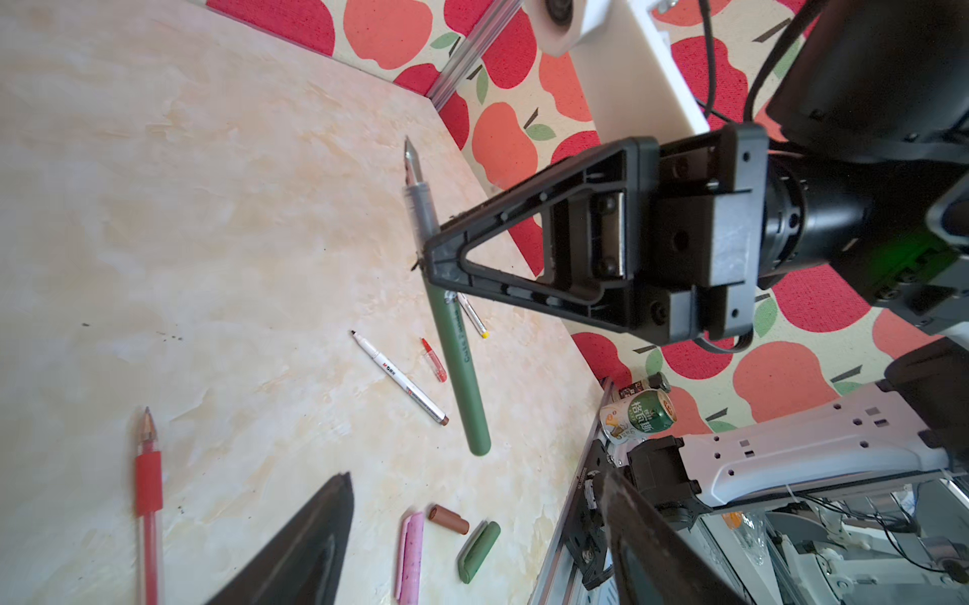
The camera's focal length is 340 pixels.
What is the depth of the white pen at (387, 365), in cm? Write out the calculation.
True size: about 13.3 cm
Opposite edges: (351, 331), (446, 423)
Size in the image = sqrt((446 - 351)^2 + (423 - 331)^2) = 132 px
Distance from the camera = focal length * true size / size in the image = 340 * 13.3 / 132 = 34.3 cm
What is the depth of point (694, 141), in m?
0.12
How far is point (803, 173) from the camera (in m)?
0.15
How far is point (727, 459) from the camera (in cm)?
37.2
